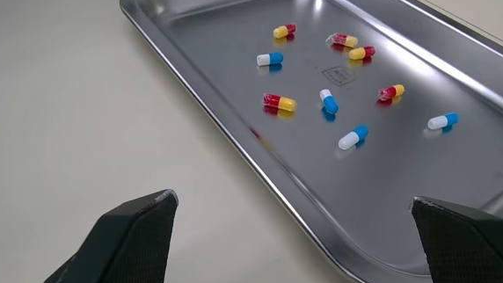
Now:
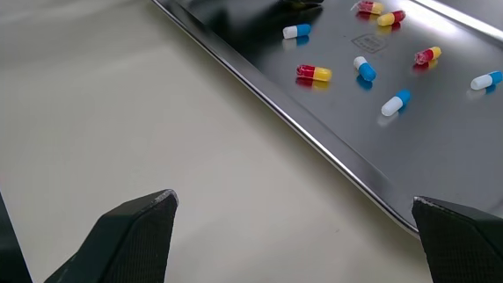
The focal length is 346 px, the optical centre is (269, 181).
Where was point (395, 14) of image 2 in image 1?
[366, 49]
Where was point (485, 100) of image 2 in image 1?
[441, 140]
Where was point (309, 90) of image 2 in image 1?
[274, 118]
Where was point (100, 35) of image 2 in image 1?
[78, 49]
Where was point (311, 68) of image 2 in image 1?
[277, 97]
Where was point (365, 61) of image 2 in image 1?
[330, 94]
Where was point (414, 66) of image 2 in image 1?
[377, 102]
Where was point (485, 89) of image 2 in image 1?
[442, 129]
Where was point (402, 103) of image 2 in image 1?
[358, 138]
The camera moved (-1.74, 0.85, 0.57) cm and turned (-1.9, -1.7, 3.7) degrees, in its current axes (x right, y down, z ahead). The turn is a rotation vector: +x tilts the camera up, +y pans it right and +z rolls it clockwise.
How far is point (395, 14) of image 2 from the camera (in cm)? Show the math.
Match in image 1: (366, 49)
Lens distortion: small
With the camera's turn undone = (366, 49) rotated by (1.9, 1.7, -3.7) degrees = (369, 28)
Parallax in x = 369 - 395 = -26 px
Pixels from centre = 369 - 269 = 100 px
Depth = (focal length * move right - pixels from centre * move ahead) / parallax = (346 * (-1.74) - 100 * 0.57) / (-26) = (-602.04 - 57) / (-26) = -659.04 / (-26) = 25.3 cm
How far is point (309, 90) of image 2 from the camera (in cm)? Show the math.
Match in image 1: (274, 118)
Lens distortion: small
With the camera's turn undone = (274, 118) rotated by (1.9, 1.7, -3.7) degrees = (280, 106)
Parallax in x = 280 - 309 = -29 px
Pixels from centre = 280 - 269 = 11 px
Depth = (focal length * move right - pixels from centre * move ahead) / parallax = (346 * (-1.74) - 11 * 0.57) / (-29) = (-602.04 - 6.27) / (-29) = -608.31 / (-29) = 21.0 cm
